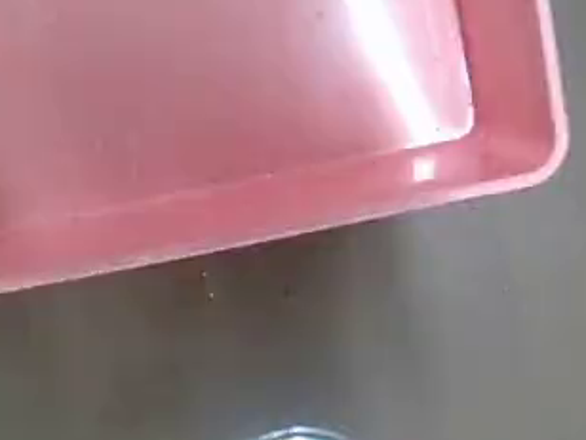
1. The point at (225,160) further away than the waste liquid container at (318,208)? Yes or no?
Yes.
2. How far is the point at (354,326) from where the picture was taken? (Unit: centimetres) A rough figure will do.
34 centimetres.
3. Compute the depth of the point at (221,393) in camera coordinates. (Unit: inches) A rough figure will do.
14 inches.
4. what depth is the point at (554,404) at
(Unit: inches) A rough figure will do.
13 inches.
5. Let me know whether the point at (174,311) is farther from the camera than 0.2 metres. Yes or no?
Yes.
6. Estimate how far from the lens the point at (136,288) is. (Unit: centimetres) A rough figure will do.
35 centimetres.
